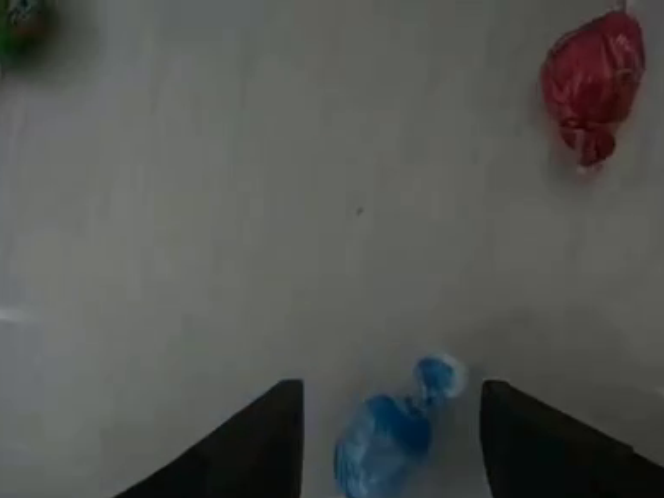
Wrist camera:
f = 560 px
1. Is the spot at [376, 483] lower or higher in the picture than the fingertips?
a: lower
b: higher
a
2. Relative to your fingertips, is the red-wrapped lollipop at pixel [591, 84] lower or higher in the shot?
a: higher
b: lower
a
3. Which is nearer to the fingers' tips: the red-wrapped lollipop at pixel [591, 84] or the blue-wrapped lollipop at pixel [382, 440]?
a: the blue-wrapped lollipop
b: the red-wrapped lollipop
a
